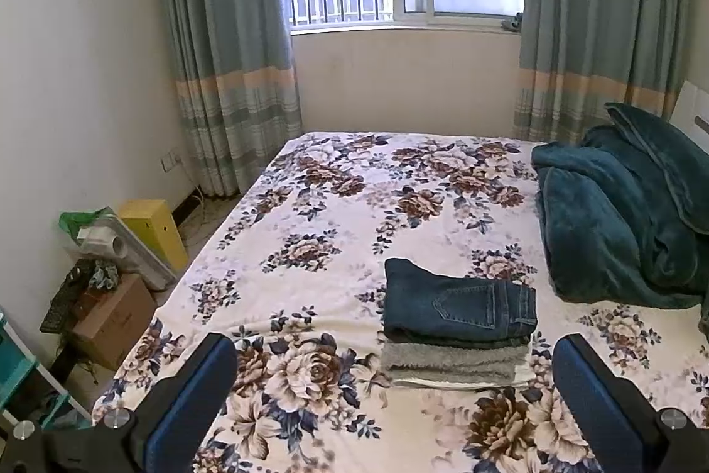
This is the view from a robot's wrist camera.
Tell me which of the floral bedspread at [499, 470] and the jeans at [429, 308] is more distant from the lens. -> jeans
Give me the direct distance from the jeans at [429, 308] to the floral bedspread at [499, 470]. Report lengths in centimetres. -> 35.6
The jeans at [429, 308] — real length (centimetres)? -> 30.5
